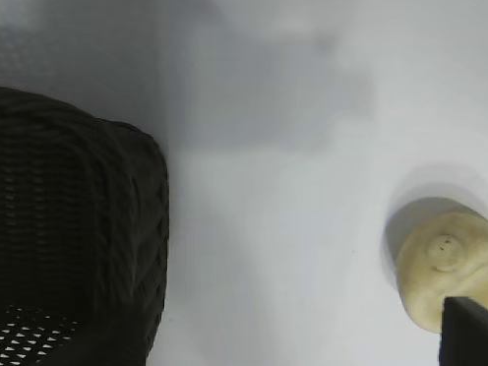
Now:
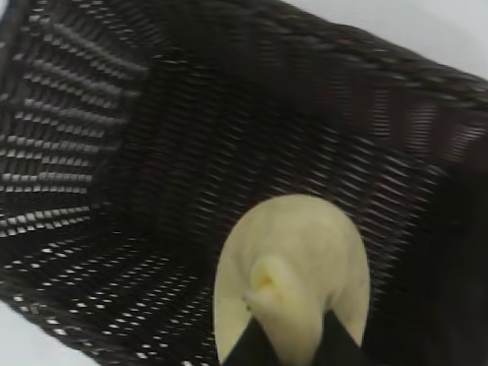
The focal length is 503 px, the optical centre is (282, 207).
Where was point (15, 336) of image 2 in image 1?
out of view
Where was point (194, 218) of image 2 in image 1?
out of view
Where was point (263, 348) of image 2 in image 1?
on the gripper
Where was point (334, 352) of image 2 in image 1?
on the gripper
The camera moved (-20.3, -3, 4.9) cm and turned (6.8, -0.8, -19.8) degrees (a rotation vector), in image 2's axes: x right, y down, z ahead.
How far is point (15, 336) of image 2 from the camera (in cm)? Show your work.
Match in image 1: out of view, so can't triangulate
Depth by eye ≈ 34.2 cm
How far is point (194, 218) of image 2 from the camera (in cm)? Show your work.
Match in image 1: out of view, so can't triangulate
Depth by eye ≈ 30.1 cm
